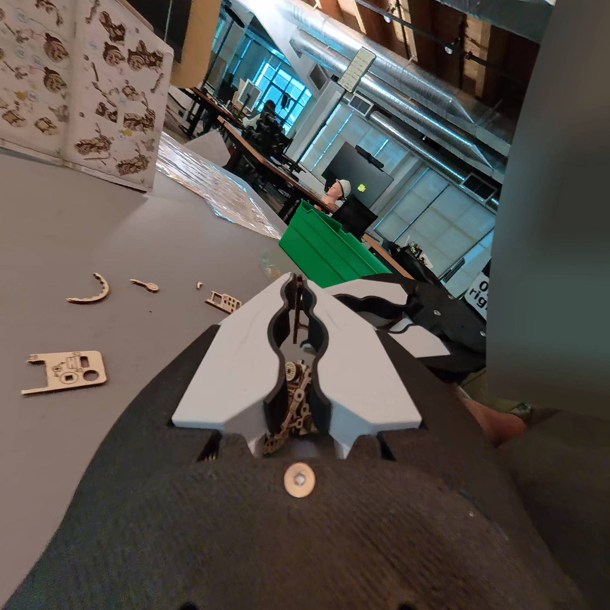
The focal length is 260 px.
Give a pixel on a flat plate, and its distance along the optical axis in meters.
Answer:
[66, 370], 0.135 meters

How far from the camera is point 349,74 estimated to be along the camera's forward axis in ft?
7.82

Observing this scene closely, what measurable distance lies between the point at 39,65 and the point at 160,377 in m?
0.33

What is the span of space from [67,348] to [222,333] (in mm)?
118

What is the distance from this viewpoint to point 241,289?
317mm

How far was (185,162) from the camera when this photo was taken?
54.5 cm

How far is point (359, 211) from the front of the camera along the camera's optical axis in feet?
10.21

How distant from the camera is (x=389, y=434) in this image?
0.205 ft

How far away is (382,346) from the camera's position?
0.09 meters

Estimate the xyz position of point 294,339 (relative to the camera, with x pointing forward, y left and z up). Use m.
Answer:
(0.177, 0.007, -0.023)

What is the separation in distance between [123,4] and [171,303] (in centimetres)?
32.1

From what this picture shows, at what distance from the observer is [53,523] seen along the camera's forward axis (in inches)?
3.91

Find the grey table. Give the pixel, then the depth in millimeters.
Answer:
[95, 228], 229 millimeters

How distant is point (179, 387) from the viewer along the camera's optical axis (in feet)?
0.24

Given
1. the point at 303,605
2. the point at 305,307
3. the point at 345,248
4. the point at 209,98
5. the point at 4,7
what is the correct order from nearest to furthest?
the point at 303,605
the point at 305,307
the point at 4,7
the point at 345,248
the point at 209,98

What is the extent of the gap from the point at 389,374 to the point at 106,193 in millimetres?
343

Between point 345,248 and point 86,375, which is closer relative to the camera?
point 86,375

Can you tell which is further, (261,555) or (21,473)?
(21,473)

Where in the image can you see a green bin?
(322, 248)

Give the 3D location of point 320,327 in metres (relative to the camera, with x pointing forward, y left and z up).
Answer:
(0.098, -0.006, -0.008)

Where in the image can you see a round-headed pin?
(145, 285)
